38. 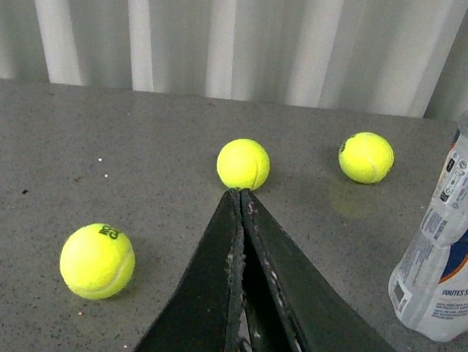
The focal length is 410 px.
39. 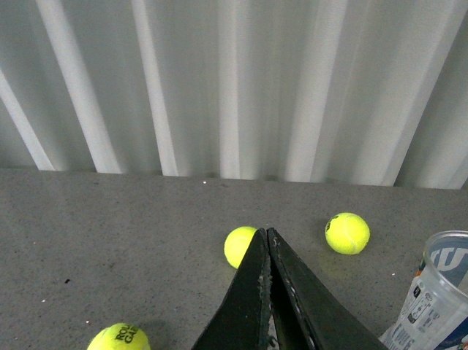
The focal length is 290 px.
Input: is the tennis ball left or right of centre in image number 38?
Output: Left
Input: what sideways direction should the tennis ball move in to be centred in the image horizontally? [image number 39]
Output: Left
